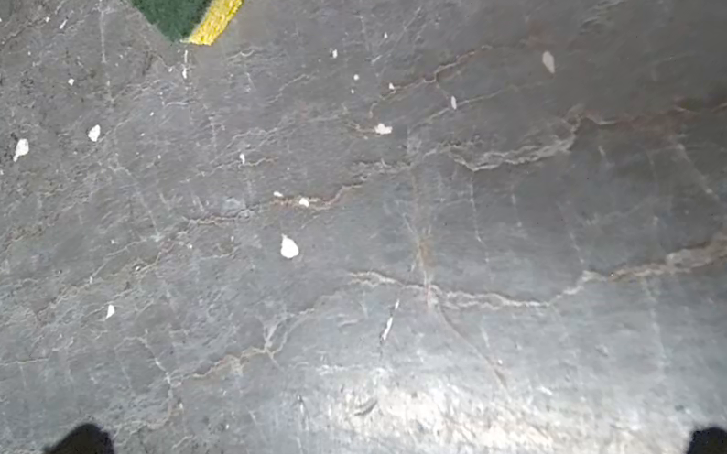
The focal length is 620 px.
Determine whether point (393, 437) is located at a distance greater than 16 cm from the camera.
yes
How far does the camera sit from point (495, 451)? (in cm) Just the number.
20.1
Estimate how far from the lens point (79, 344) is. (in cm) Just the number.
29.3
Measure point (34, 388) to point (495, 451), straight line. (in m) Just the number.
0.221
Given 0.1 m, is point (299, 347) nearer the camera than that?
no
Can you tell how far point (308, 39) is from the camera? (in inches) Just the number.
8.6
